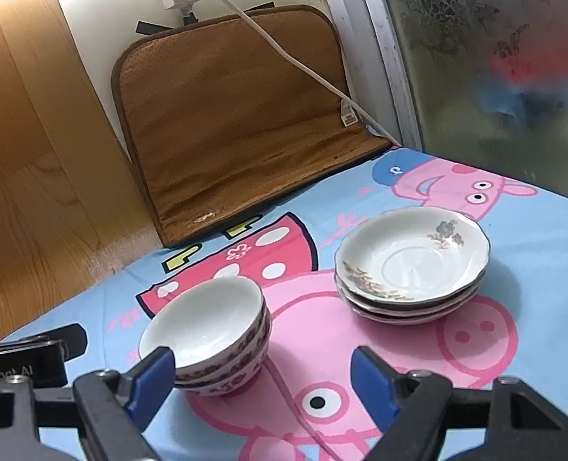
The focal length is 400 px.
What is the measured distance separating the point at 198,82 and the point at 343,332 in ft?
1.369

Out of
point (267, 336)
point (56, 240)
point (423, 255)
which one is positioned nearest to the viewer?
point (267, 336)

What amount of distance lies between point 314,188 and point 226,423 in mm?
343

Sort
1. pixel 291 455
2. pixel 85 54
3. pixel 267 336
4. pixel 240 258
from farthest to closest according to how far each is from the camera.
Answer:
1. pixel 85 54
2. pixel 240 258
3. pixel 267 336
4. pixel 291 455

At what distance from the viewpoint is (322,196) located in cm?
49.2

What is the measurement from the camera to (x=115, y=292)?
472mm

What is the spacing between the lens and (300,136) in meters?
0.643

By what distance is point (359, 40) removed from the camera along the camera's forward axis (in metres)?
0.627

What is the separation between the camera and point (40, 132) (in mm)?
475

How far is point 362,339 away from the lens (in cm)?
27.4

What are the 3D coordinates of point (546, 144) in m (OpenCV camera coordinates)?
(0.367, -0.125, 0.471)

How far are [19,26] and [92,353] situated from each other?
44.0cm

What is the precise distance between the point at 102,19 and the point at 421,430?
59.2 cm

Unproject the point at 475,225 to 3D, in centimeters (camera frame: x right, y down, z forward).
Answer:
(14.7, -0.6, 28.7)

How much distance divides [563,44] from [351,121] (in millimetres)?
386

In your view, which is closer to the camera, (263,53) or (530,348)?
(530,348)

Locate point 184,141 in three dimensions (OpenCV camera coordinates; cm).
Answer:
(-14.1, -12.9, 56.1)

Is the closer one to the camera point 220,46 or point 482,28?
point 482,28

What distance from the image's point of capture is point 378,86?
2.196ft

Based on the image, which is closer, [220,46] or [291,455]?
[291,455]

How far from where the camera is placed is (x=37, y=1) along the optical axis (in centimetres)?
41.1

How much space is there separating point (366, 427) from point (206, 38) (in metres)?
0.526

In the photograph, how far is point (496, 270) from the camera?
289 mm
